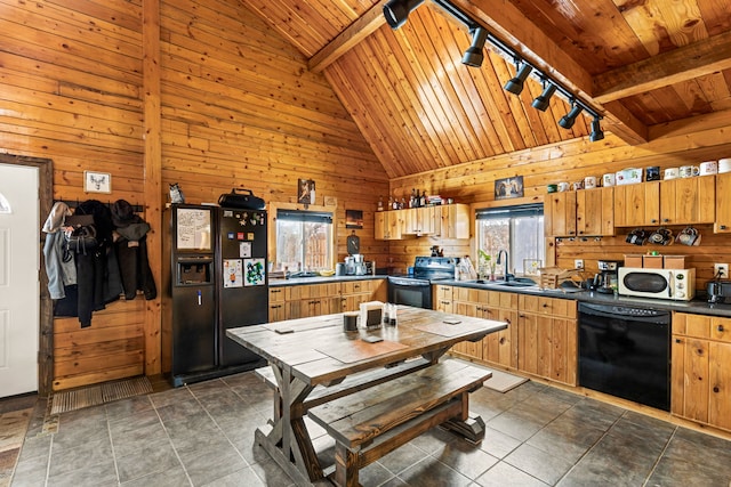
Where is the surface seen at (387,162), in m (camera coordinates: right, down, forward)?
(0.39, -1.41, 6.20)

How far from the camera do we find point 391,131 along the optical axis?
5629mm

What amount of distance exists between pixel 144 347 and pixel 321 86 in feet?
14.1

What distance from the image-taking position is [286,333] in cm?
242

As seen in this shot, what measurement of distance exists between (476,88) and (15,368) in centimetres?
565

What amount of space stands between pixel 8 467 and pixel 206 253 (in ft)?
6.95

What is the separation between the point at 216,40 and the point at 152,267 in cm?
294

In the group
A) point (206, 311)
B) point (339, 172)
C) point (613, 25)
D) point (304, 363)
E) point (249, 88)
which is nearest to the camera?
point (304, 363)

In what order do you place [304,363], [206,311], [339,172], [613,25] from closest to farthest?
1. [304,363]
2. [613,25]
3. [206,311]
4. [339,172]

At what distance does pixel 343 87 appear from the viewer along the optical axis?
554 cm

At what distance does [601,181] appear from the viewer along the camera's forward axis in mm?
3883

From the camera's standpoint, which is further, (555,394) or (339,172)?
(339,172)

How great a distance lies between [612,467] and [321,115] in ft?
17.2

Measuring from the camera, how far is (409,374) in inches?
108

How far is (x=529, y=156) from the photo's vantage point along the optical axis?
14.9 feet

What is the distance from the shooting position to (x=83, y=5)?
3693 mm

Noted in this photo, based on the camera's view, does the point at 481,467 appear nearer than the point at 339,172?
Yes

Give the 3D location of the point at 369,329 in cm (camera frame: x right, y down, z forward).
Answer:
(3, 61, 255)

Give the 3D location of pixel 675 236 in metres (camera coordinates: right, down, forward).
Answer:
(2.95, -0.07, 3.40)

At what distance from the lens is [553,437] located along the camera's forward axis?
269cm

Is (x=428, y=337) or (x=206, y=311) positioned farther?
(x=206, y=311)

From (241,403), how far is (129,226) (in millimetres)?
2146

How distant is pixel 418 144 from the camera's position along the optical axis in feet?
18.1
